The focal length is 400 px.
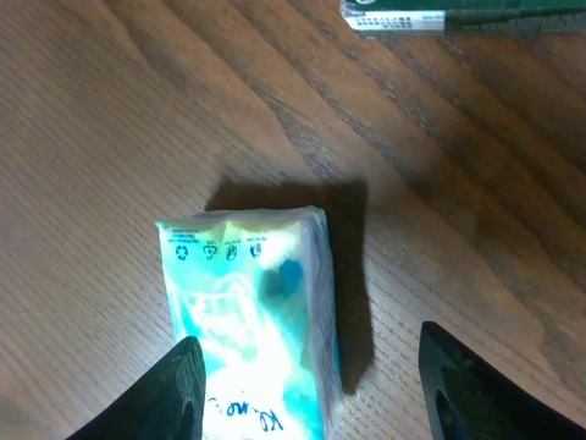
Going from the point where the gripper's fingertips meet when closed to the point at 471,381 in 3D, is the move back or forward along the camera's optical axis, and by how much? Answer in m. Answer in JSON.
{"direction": "back", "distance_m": 0.028}

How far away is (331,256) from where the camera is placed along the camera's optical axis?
13.5 centimetres

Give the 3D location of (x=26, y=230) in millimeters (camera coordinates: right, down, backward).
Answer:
(-125, 5, -186)

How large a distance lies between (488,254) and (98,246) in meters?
0.154

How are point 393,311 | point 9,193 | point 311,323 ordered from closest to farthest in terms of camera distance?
point 311,323 → point 393,311 → point 9,193

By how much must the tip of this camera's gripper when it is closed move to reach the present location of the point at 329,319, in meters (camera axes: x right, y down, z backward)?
(0.011, -0.001, -0.036)

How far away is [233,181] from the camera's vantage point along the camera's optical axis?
14.6cm

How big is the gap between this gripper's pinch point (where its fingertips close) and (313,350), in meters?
0.021

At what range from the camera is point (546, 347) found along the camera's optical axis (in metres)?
0.121

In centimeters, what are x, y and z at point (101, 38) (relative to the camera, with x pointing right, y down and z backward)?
(-7.4, -7.0, -15.3)

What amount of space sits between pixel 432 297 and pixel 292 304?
0.162ft

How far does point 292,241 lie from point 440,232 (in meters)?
0.050

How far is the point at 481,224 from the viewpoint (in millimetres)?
121

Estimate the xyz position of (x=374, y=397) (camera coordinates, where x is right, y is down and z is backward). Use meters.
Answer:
(0.030, 0.064, -0.143)

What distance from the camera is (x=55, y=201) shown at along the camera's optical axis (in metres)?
0.176

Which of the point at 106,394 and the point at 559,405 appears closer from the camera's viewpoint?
the point at 559,405

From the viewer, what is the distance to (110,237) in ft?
0.556

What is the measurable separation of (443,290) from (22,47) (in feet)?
0.633

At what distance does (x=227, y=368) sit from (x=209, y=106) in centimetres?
9.0

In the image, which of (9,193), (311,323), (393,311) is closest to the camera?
(311,323)

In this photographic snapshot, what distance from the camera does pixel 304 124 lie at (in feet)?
0.437

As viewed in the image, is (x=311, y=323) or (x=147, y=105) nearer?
(x=311, y=323)

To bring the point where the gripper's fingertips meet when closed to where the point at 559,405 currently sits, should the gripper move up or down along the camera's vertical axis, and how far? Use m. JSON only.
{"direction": "down", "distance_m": 0.024}

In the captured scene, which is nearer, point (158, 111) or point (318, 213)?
point (318, 213)

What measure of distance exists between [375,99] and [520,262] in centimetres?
6.7

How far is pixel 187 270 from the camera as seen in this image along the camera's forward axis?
120mm

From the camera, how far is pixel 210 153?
5.78 inches
